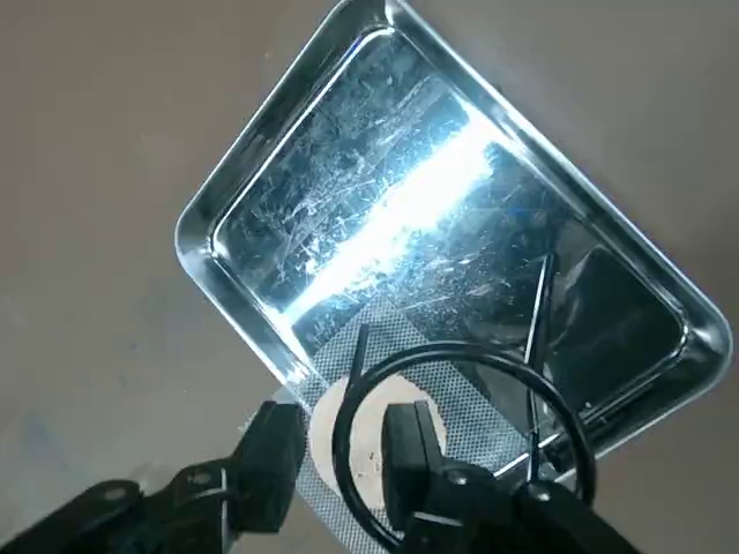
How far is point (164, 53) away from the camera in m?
0.293

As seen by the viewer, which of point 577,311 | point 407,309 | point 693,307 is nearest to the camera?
point 693,307

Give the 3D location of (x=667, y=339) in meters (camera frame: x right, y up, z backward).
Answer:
(0.150, -0.030, -0.225)

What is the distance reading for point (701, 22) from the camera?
0.200 m

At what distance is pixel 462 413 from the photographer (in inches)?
10.26

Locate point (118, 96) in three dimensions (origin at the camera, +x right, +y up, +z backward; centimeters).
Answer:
(-17.9, 13.0, -31.1)

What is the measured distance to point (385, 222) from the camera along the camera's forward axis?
10.35 inches

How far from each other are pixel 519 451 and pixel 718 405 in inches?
4.02

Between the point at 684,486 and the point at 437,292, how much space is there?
16.5 centimetres

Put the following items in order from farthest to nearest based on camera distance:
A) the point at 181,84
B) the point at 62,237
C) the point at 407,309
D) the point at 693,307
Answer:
the point at 62,237 > the point at 181,84 > the point at 407,309 > the point at 693,307

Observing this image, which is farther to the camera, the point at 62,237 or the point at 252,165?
the point at 62,237

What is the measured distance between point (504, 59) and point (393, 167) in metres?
0.079

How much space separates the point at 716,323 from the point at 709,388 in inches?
1.17

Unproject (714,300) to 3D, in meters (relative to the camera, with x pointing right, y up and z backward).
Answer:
(0.167, -0.009, -0.216)

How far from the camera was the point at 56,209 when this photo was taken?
1.139 feet

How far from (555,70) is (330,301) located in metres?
0.178

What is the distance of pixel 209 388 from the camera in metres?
0.326

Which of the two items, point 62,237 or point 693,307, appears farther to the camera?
point 62,237

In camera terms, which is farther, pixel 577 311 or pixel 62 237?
pixel 62 237

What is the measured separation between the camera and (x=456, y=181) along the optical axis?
0.806 ft

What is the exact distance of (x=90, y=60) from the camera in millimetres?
313

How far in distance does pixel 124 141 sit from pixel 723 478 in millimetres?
419

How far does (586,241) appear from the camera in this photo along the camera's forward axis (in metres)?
0.229
